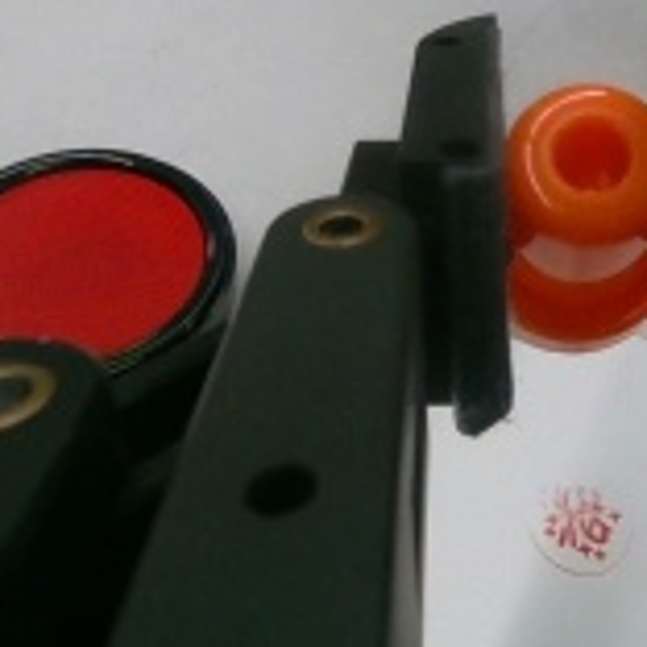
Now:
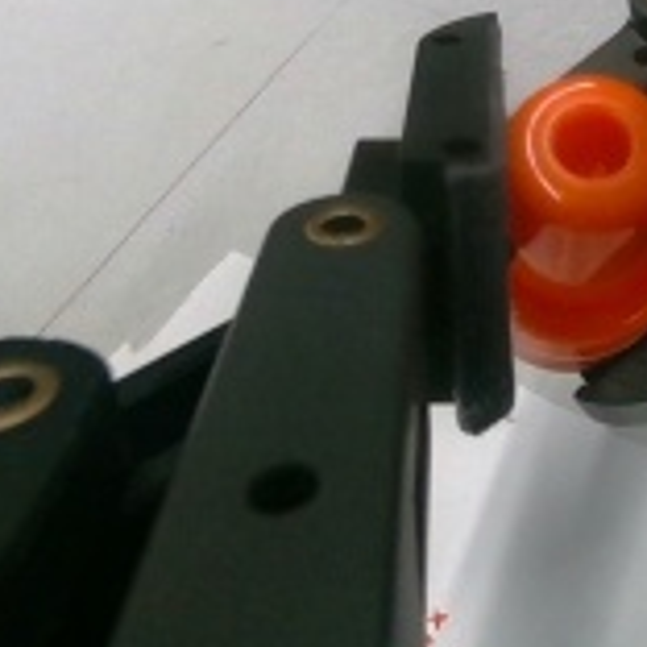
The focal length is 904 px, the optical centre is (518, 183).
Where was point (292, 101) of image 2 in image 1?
hidden
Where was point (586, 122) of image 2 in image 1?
moved
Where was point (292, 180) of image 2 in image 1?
hidden
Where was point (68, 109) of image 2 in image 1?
[311, 116]
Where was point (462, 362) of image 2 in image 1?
on the gripper
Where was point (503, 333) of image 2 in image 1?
on the gripper
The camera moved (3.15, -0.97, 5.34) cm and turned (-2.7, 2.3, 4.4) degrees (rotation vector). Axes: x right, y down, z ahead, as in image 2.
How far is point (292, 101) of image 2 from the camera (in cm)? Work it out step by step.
Match in image 1: hidden, so can't triangulate
Depth by eye ≈ 22.3 cm
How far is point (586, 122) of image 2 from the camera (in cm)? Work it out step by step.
Match in image 1: it moved, so can't triangulate
Depth by eye ≈ 9.9 cm
